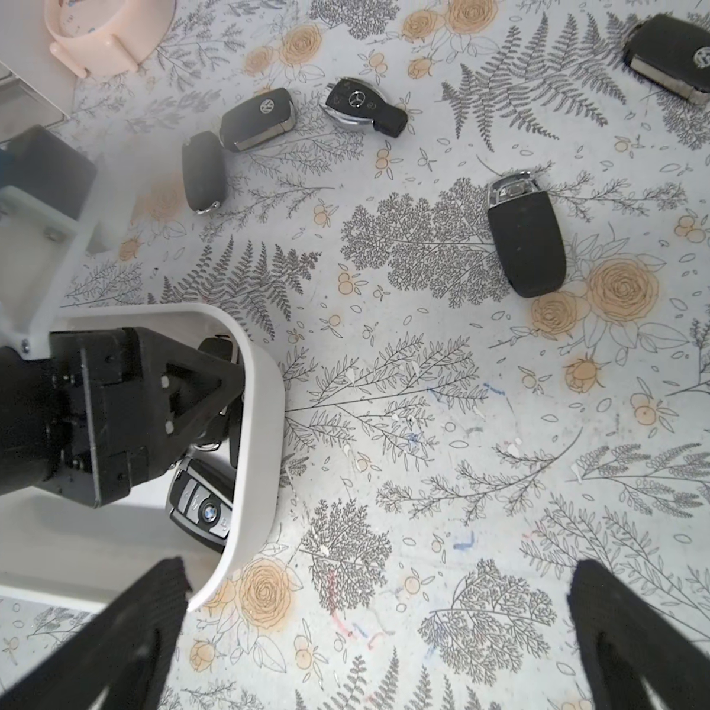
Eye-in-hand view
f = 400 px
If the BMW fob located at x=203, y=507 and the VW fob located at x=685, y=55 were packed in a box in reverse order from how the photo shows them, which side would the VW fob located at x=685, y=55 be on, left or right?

left

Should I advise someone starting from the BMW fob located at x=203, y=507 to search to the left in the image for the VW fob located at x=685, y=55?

no

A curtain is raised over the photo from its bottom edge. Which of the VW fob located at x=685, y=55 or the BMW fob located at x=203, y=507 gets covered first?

the BMW fob

